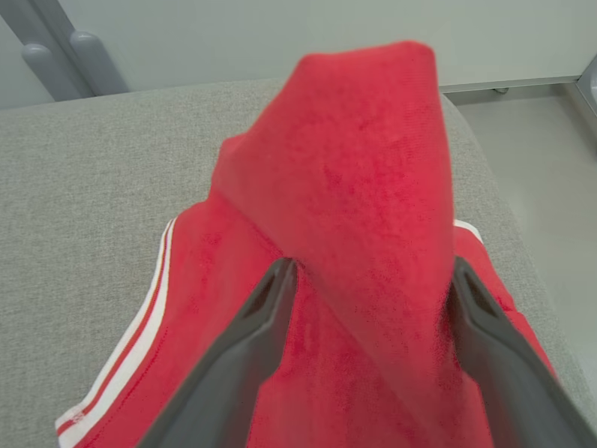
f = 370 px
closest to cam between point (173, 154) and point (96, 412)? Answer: Point (96, 412).
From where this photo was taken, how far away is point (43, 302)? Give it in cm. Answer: 23.7 cm.
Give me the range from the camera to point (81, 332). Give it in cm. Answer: 22.8 cm.
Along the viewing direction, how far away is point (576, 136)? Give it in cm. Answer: 73.3 cm.
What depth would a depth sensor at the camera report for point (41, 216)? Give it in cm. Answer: 26.6 cm.
